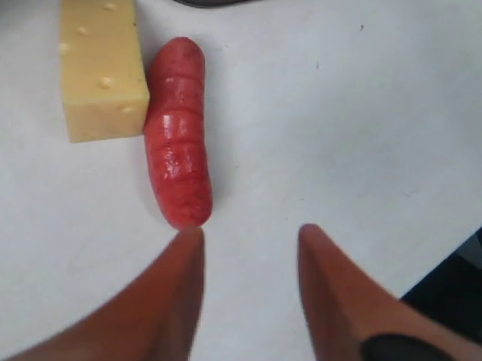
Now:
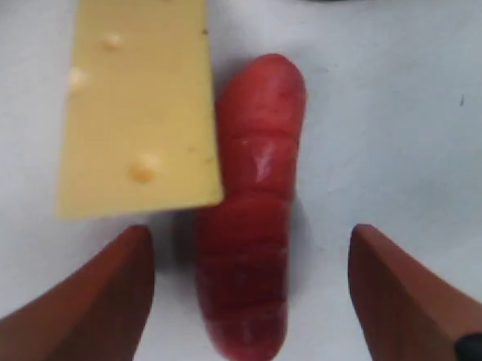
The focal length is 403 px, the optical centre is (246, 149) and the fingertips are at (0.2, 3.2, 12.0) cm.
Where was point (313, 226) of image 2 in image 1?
[229, 151]
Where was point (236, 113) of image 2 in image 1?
[158, 68]
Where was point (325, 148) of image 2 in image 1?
[229, 100]
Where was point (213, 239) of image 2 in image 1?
[154, 140]
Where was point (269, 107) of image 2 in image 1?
[178, 62]
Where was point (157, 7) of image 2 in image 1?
[104, 11]
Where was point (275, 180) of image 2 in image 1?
[187, 102]
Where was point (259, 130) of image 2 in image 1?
[173, 74]
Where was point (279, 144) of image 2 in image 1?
[187, 83]
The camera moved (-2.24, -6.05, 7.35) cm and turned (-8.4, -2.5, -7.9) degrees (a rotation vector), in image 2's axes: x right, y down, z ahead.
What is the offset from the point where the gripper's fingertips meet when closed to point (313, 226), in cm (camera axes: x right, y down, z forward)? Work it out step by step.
In image 1: (229, 151)
Lens distortion: small
With the camera's turn undone = (229, 151) rotated by (8.4, 2.5, 7.9) degrees = (250, 91)
Parallax in y = 91 − 226 = -135 px
Pixels from centre = 91 − 149 = -58 px
Depth = (focal length × move down − pixels from centre × move ahead) ÷ parallax = (403 × (-6.05) − (-58) × 7.35) ÷ (-135) = (-2438.15 − (-426.3)) ÷ (-135) = -2011.85 ÷ (-135) = 14.9 cm
Right of the camera = (x − centre x) × depth ÷ focal length = (313 − 246) × 14.9 ÷ 403 = 2.5 cm
Down from the camera = (y − centre y) × depth ÷ focal length = (226 − 149) × 14.9 ÷ 403 = 2.8 cm
From the fingertips = (right, down, depth) − fingertips = (2.5, 2.8, 14.9) − (0.2, 3.2, 12.0) = (2.3, -0.4, 2.9) cm
Between the fingers? no
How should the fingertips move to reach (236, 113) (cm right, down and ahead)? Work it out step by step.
In image 1: (158, 68)
Lens distortion: small
With the camera's turn undone = (158, 68) rotated by (8.4, 2.5, 7.9) degrees = (189, -5)
Parallax in y = -5 − 113 = -118 px
Pixels from centre = -5 − 149 = -154 px
Depth = (focal length × move down − pixels from centre × move ahead) ÷ parallax = (403 × (-6.05) − (-154) × 7.35) ÷ (-118) = (-2438.15 − (-1131.9)) ÷ (-118) = -1306.25 ÷ (-118) = 11.1 cm
Right of the camera = (x − centre x) × depth ÷ focal length = (236 − 246) × 11.1 ÷ 403 = -0.3 cm
Down from the camera = (y − centre y) × depth ÷ focal length = (113 − 149) × 11.1 ÷ 403 = -1.0 cm
From the fingertips = (right, down, depth) − fingertips = (-0.3, -1.0, 11.1) − (0.2, 3.2, 12.0) = (-0.5, -4.2, -0.9) cm
Between the fingers? no
